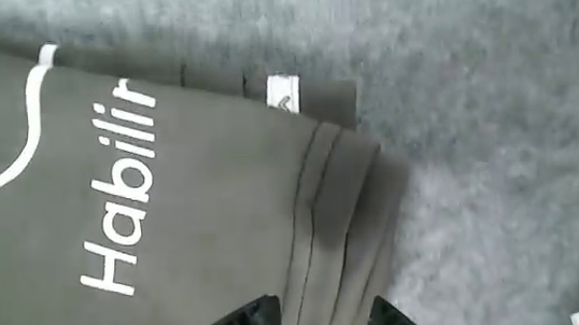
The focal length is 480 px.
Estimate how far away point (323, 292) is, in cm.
18.2
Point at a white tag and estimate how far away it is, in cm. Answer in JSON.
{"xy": [280, 90], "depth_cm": 16.8}
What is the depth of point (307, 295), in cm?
18.2
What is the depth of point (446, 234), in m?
0.182
